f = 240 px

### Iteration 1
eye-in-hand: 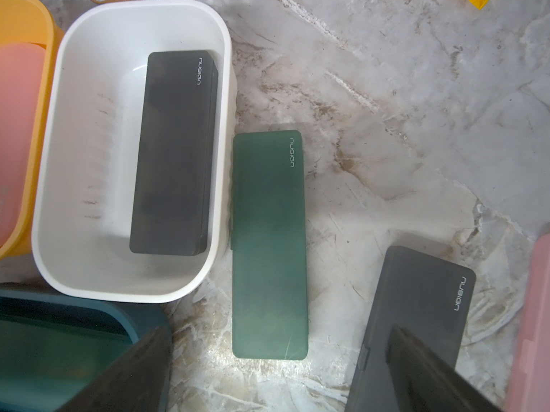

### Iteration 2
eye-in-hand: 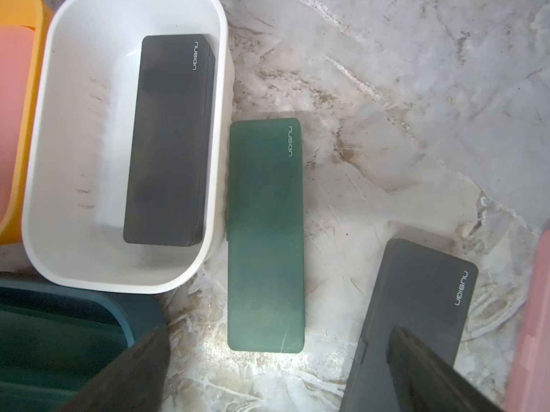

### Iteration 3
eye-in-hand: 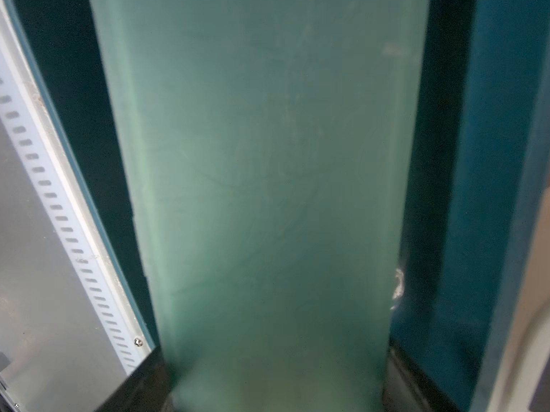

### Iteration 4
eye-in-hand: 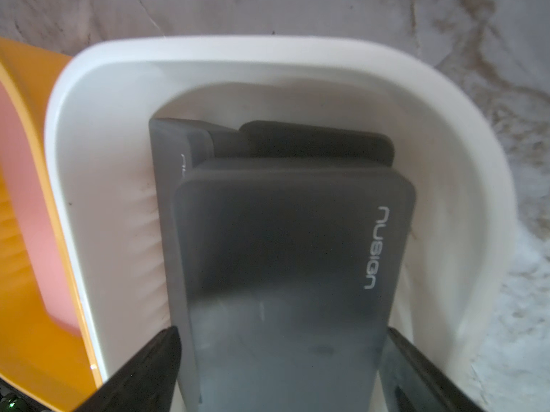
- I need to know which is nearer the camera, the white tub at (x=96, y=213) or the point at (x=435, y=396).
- the point at (x=435, y=396)
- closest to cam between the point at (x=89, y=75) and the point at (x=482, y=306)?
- the point at (x=482, y=306)
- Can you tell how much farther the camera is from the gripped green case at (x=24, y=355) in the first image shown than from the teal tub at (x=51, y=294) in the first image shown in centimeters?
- 3.3 cm
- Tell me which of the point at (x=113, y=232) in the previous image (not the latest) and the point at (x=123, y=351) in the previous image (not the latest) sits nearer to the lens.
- the point at (x=113, y=232) in the previous image (not the latest)
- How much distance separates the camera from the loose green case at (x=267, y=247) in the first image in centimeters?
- 22.5 cm
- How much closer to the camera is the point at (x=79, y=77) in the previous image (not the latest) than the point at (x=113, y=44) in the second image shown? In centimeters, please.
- 15.5 cm
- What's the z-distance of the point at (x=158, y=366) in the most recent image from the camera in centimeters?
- 8.1 cm
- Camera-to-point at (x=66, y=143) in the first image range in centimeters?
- 22.9 cm
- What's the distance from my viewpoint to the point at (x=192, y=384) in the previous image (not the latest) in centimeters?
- 7.3 cm
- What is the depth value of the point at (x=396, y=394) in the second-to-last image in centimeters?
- 7.4 cm
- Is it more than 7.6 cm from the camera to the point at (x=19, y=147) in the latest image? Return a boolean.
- true
